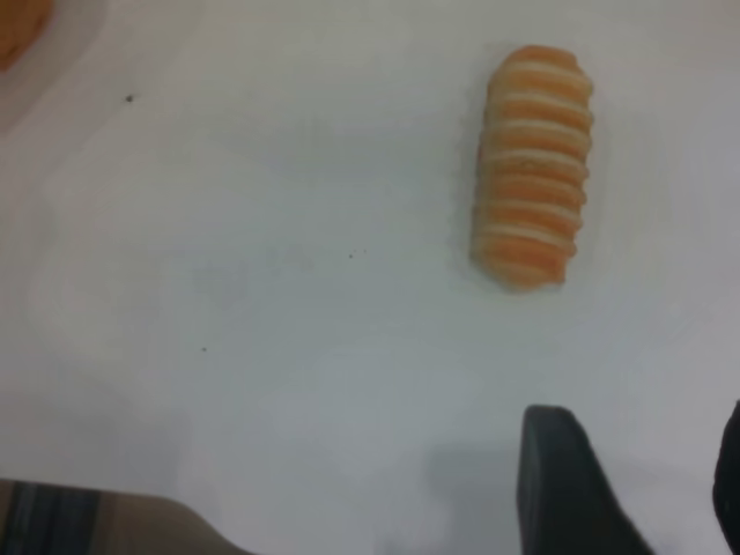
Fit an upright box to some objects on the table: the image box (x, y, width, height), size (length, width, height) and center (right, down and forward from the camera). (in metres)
orange ridged bread roll: [472, 46, 121, 243], [0.141, 0.060, 0.042], [0.092, -0.062, 0.411] m

